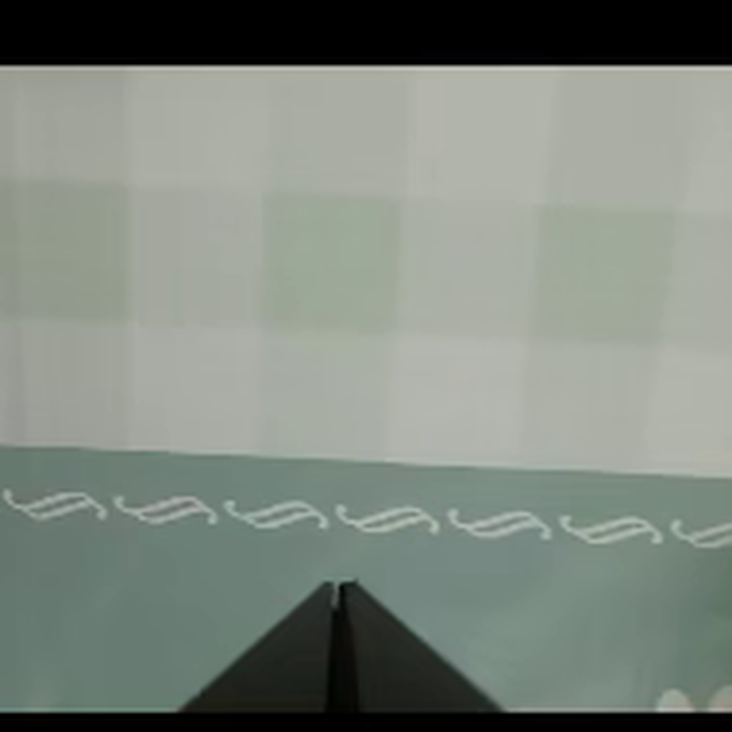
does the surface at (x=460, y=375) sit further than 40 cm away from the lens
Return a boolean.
false
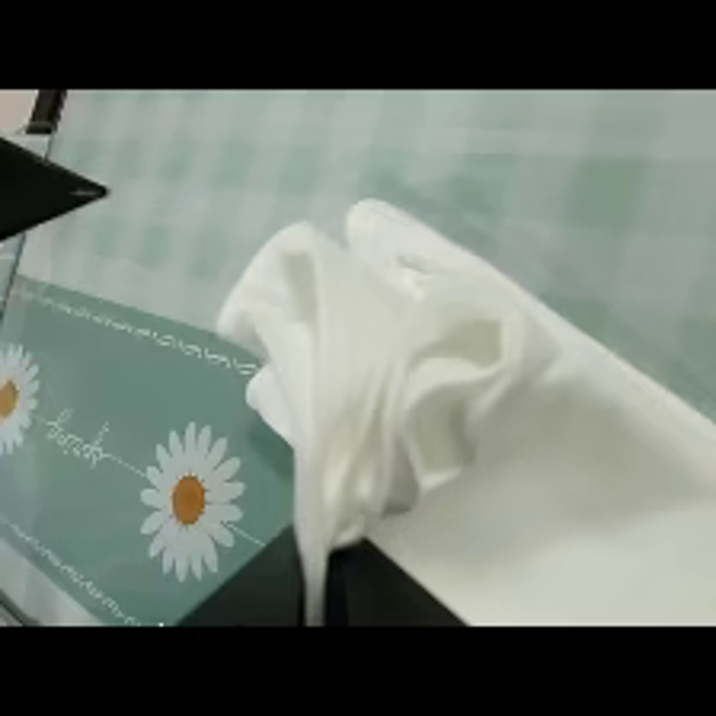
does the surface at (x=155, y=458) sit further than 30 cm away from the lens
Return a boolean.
true
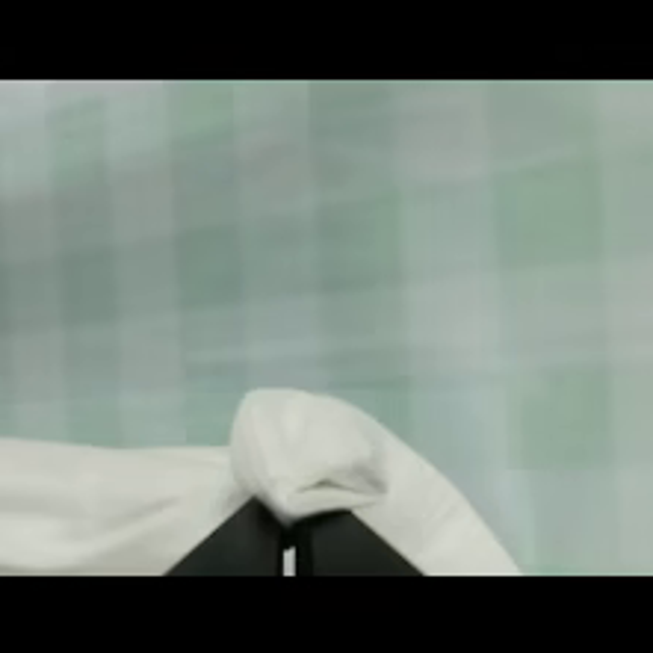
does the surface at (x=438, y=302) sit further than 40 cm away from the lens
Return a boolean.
false
